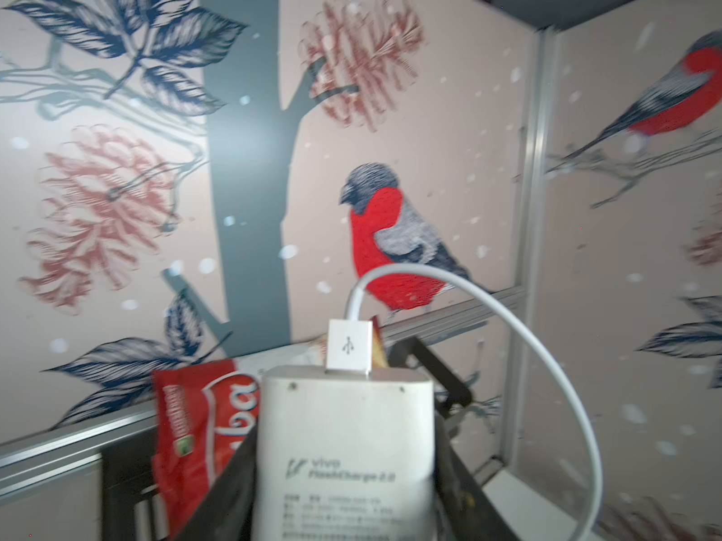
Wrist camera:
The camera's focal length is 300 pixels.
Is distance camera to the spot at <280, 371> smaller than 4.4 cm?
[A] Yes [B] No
B
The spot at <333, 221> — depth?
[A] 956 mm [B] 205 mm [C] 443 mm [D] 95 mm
C
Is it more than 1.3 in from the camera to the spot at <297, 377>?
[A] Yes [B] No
A
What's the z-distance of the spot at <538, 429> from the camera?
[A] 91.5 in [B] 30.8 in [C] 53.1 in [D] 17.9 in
B
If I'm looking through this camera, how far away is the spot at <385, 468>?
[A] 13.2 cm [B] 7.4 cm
B
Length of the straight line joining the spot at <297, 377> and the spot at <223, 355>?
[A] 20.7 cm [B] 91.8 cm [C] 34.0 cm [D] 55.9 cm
C
